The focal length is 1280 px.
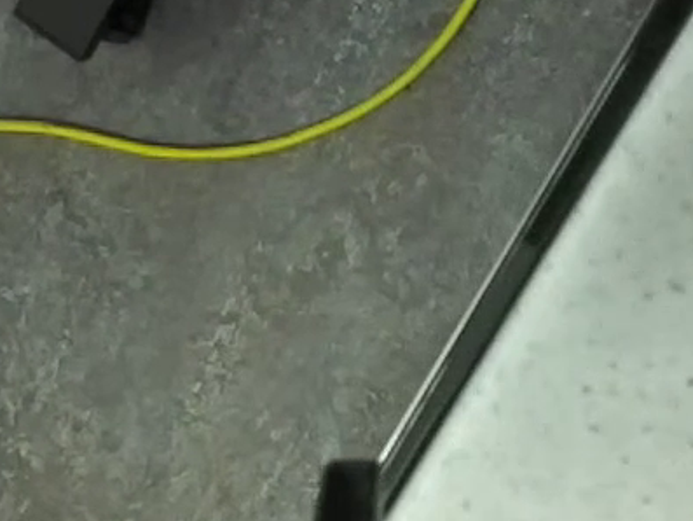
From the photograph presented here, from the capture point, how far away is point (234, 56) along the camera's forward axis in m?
1.129

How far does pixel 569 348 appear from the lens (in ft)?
0.701

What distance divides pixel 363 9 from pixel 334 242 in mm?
200

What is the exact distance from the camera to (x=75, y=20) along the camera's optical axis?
1084 millimetres

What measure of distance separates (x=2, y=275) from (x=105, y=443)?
0.184 m

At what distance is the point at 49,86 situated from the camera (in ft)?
3.857

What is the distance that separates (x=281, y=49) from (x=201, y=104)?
8.8 centimetres

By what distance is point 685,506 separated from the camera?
8.41 inches

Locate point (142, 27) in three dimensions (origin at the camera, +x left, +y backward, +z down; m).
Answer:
(0.176, -1.143, -0.201)

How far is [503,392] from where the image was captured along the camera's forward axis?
0.218m

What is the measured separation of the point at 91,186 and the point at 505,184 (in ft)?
1.236

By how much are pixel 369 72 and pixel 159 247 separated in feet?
0.823

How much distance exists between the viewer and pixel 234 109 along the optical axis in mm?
1137

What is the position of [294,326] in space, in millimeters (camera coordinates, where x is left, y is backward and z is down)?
(46, -1157, 60)

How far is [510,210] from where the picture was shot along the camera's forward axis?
1.092m

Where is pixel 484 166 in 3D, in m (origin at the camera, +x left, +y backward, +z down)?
(-0.118, -1.092, -0.079)

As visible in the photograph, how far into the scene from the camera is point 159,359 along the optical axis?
3.925ft
